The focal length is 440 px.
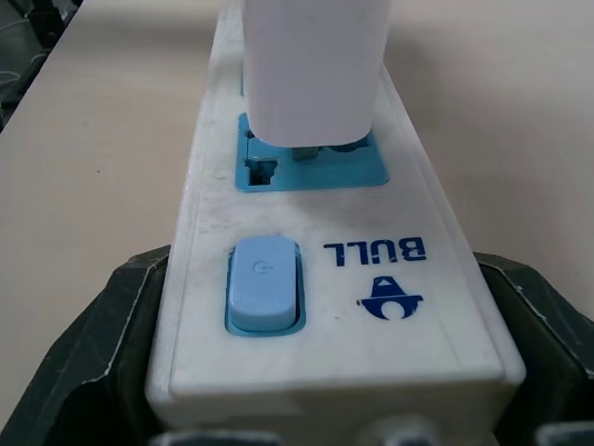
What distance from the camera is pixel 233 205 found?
8.8cm

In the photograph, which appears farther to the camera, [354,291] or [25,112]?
[25,112]

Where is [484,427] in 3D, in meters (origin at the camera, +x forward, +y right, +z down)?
(0.070, 0.029, 0.032)

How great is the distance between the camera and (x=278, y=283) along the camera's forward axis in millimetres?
70

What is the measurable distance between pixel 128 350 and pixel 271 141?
0.044 meters

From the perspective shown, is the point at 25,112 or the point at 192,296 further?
the point at 25,112

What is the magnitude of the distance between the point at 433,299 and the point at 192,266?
40 mm

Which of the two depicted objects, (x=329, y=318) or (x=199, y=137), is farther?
(x=199, y=137)

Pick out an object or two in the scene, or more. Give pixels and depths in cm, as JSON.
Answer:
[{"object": "blue socket", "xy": [313, 156], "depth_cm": 9.7}, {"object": "blue rocker switch", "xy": [260, 283], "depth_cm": 7.0}]

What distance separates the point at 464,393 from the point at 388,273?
2.1cm

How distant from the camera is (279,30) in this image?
0.215 feet

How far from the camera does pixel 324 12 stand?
6.4 cm

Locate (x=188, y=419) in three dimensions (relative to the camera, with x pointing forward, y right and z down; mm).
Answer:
(62, -15, 28)

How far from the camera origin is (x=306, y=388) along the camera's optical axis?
0.062 metres

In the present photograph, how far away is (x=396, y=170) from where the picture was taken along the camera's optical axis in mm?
94

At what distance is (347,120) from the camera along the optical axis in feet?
0.260

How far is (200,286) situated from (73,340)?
2.0 cm

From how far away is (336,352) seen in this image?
0.065 meters
